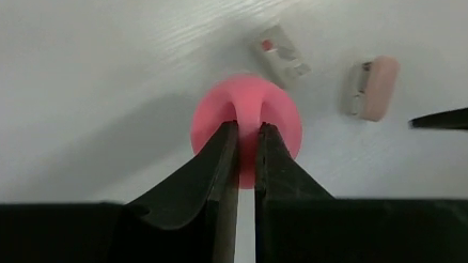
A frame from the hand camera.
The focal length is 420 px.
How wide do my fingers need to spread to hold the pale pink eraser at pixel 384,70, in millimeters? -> 27
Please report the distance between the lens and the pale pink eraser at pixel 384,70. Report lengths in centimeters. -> 40.2
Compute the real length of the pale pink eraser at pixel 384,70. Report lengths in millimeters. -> 62
